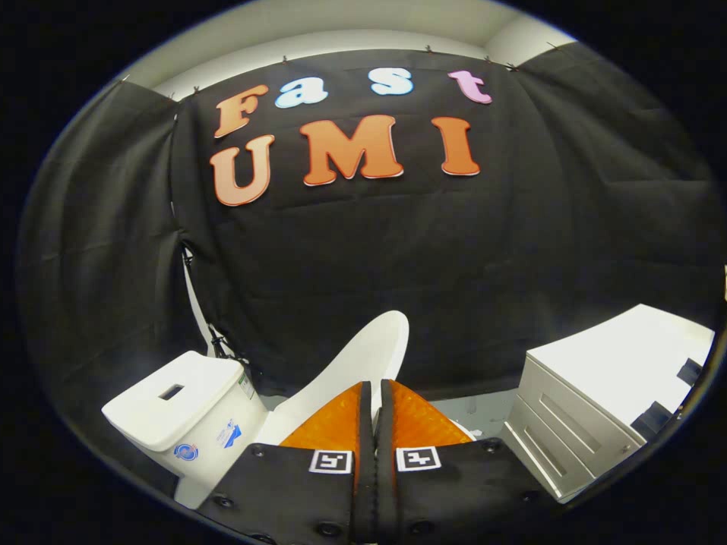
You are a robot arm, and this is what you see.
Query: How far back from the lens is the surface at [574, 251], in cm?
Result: 95 centimeters
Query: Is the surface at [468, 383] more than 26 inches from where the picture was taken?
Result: yes
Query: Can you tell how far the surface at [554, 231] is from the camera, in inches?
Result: 37 inches
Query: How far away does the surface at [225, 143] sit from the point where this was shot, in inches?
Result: 38 inches
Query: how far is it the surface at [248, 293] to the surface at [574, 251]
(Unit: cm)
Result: 178 centimeters
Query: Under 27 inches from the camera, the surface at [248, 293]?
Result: no
